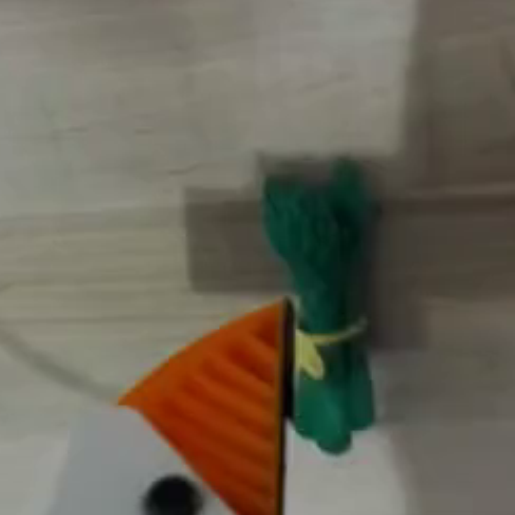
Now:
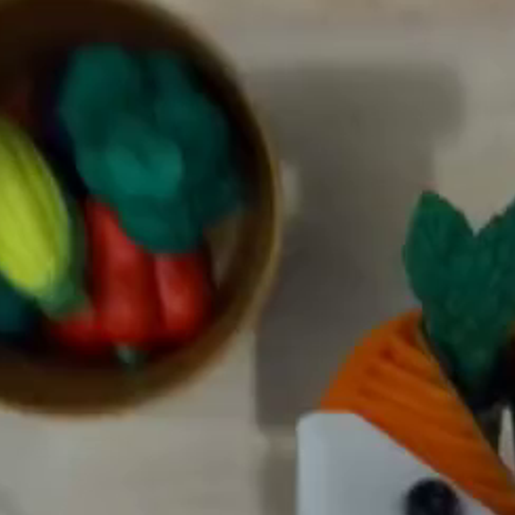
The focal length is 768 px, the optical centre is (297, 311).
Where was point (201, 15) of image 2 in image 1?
out of view
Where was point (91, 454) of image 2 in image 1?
out of view
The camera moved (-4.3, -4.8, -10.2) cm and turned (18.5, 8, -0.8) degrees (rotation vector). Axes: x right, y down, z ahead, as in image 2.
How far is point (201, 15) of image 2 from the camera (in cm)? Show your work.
Match in image 1: out of view, so can't triangulate
Depth by eye: about 32.8 cm
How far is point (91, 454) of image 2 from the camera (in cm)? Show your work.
Match in image 1: out of view, so can't triangulate
Depth by eye: about 35.3 cm
